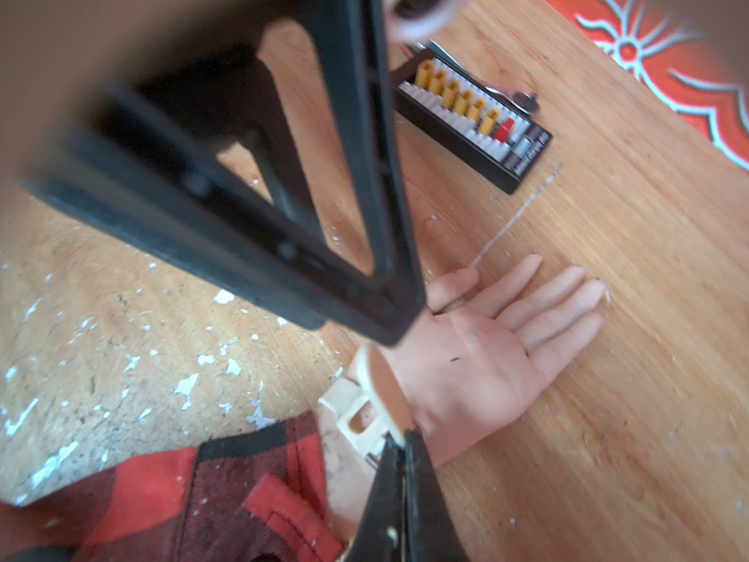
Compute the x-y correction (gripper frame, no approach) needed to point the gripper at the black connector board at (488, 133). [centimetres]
6.8 cm right / 6.8 cm up
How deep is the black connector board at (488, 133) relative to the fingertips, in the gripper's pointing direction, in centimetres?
22.5 cm
